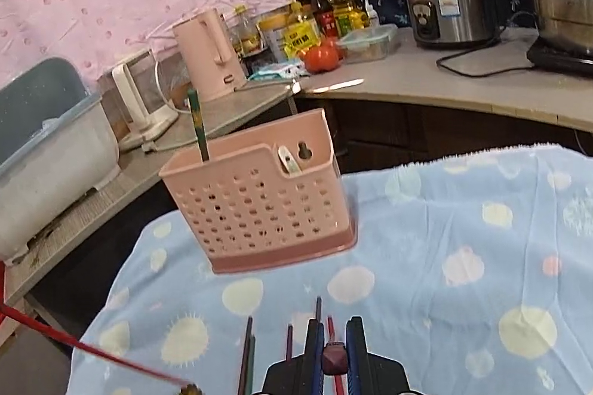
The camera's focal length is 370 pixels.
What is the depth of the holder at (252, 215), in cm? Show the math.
True size: about 16.0 cm
Opposite edges: (238, 132), (276, 266)
Apparent size = sqrt((276 - 238)^2 + (266 - 132)^2) = 139 px
Distance from the camera = focal length * true size / apparent size = 370 * 16.0 / 139 = 42.6 cm
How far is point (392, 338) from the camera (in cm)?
31.0
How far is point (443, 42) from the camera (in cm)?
81.8
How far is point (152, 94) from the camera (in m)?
0.790
